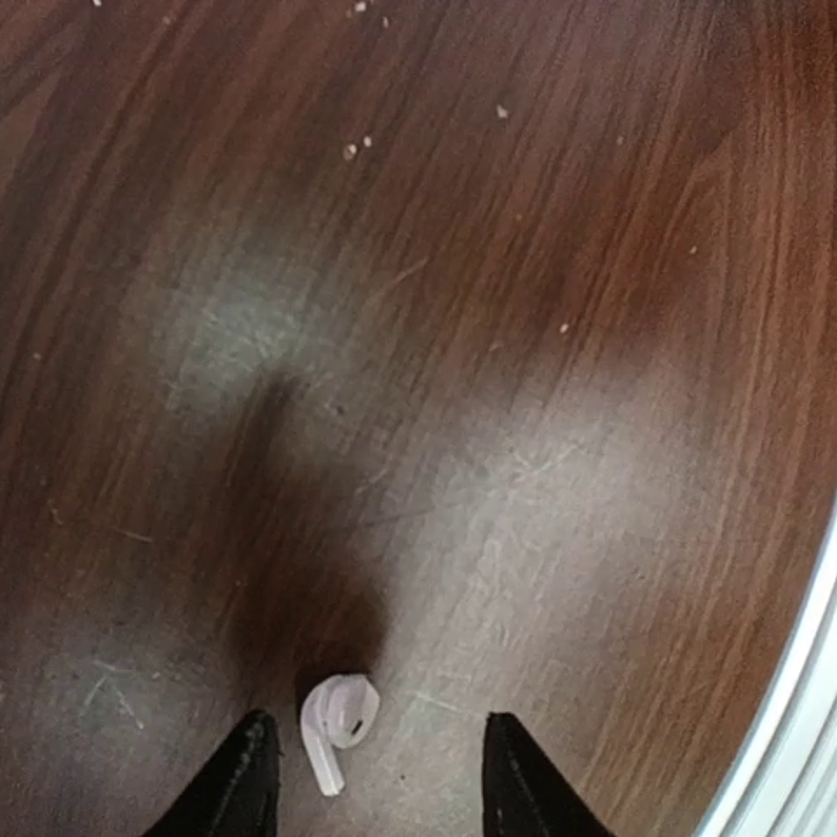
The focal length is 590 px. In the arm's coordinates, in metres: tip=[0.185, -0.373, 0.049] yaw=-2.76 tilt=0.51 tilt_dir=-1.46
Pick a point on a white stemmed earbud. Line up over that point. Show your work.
White stemmed earbud: at (342, 707)
Going straight down, the gripper lands at: (360, 681)
Error right in the picture ≈ -0.004 m
Error up in the picture ≈ -0.005 m
Picture right, in the arm's axes = (cos(yaw), sin(yaw)) = (cos(-2.76), sin(-2.76)) = (-0.928, -0.372)
Picture up, in the arm's axes = (-sin(yaw), cos(yaw)) = (0.372, -0.928)
Move = error right × picture right + error up × picture up = -0.004 × (-0.928, -0.372) + (-0.005) × (0.372, -0.928) = (0.002, 0.006) m
New position = tip + move = (0.185, -0.373) + (0.002, 0.006) = (0.187, -0.367) m
Length of the move = √(0.002² + 0.006²) = 0.006 m
Lined up before moving (within 0.02 m)? 0.006 < 0.02, so yes
